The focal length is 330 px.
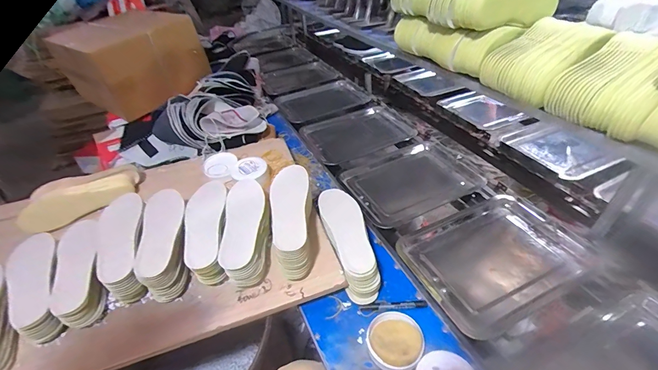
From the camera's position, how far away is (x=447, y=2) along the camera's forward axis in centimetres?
61.0

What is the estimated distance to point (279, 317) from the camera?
1297 mm

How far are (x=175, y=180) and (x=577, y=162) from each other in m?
1.225

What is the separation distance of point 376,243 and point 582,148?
2.475ft

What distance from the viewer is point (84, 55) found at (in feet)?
6.673

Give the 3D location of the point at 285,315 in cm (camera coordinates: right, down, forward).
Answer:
(-17.0, 50.8, 129.9)

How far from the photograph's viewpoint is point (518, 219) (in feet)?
2.632

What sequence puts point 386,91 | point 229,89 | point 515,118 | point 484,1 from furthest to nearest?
point 386,91
point 229,89
point 515,118
point 484,1

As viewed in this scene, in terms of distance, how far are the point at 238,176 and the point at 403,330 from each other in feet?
1.905

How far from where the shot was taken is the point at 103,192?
37.60 inches

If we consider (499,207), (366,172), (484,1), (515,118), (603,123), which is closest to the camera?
(603,123)

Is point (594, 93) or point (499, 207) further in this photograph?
point (499, 207)

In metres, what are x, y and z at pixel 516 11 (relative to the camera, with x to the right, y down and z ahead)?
(0.355, -0.328, 0.633)

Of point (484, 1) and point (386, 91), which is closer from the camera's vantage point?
point (484, 1)

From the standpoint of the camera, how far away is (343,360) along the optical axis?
631mm

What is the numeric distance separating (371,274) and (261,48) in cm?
192.6

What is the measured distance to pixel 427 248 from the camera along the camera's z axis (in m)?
0.778

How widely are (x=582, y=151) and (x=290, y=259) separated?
0.971 meters

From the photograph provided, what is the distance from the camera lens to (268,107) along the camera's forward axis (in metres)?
1.510

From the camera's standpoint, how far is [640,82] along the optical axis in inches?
17.33

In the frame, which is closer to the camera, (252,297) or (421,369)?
(421,369)

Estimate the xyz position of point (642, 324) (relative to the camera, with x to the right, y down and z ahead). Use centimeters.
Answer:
(55.7, 24.7, 59.2)

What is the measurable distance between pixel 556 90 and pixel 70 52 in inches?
103.10
